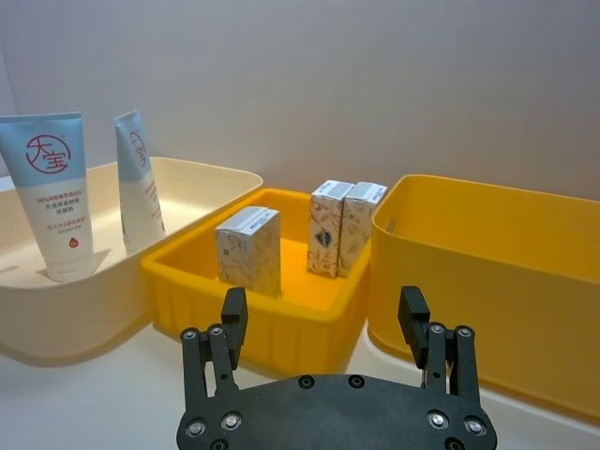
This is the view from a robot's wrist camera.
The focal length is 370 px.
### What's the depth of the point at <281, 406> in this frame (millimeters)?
111 mm

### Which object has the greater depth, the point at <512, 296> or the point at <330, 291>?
the point at <330, 291>

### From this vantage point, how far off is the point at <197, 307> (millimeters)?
303 mm

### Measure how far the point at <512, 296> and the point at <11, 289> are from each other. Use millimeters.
354 mm

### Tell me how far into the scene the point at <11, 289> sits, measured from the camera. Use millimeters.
260 mm

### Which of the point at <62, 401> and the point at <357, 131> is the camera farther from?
the point at <357, 131>

